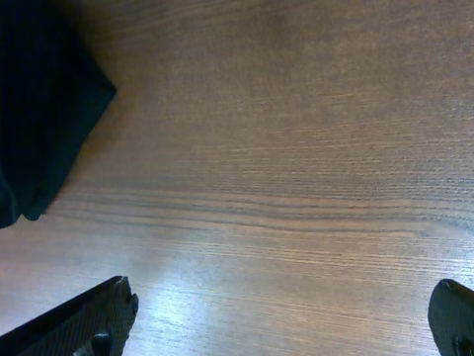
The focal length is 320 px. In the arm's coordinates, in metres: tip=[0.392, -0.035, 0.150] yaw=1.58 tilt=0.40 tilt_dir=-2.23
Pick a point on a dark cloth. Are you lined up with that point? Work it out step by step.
Dark cloth: pixel (41, 90)
Where the gripper would land: (348, 186)
Error right in the picture ≈ -0.290 m
Error up in the picture ≈ 0.078 m
Picture right, in the arm's axes = (cos(yaw), sin(yaw)) = (cos(1.58), sin(1.58)) = (-0.009, 1.000)
Picture up, in the arm's axes = (-sin(yaw), cos(yaw)) = (-1.000, -0.009)
Move = error right × picture right + error up × picture up = -0.290 × (-0.009, 1.000) + 0.078 × (-1.000, -0.009) = (-0.075, -0.291) m
Target = tip + move = (0.392, -0.035) + (-0.075, -0.291) = (0.317, -0.326) m
Length of the move = √((-0.075)² + (-0.291)²) = 0.301 m
Lined up (within 0.02 m)? 0.301 ≥ 0.02, so no
